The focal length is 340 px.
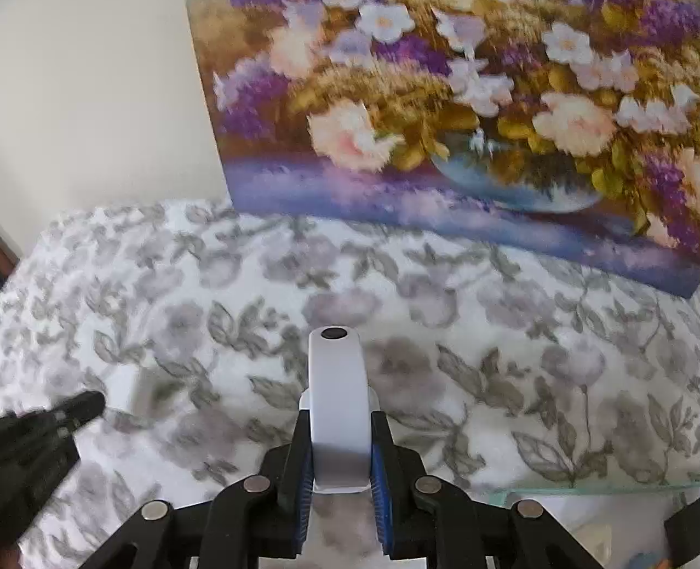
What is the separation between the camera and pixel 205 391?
24.9cm

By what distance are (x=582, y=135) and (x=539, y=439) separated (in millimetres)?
254

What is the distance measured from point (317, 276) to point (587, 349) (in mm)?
260

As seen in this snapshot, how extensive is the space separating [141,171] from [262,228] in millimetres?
242

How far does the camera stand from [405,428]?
220 millimetres

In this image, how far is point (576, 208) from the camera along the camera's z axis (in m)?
0.267

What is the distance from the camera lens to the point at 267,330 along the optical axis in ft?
0.925

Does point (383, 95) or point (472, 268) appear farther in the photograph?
point (472, 268)

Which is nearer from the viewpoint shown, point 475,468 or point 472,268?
point 475,468

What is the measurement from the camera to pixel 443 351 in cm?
25.6

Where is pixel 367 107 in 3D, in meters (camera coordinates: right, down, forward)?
(0.016, -0.159, 0.270)

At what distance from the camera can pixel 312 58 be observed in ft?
0.811

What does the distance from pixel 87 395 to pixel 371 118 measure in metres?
0.315

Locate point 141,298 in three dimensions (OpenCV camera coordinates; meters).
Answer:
(-0.230, 0.009, 0.321)

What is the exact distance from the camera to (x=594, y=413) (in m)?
0.207

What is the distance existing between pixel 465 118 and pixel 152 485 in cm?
39.9

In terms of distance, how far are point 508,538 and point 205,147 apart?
1.455ft

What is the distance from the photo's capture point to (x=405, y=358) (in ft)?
0.836

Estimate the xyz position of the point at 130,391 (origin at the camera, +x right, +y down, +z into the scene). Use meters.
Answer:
(-0.204, 0.092, 0.252)

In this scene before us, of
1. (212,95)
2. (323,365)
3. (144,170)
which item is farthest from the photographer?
(144,170)

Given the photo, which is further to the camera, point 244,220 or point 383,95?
point 244,220

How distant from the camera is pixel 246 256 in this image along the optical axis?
0.340m

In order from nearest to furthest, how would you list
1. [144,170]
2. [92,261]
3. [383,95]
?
[383,95] < [92,261] < [144,170]
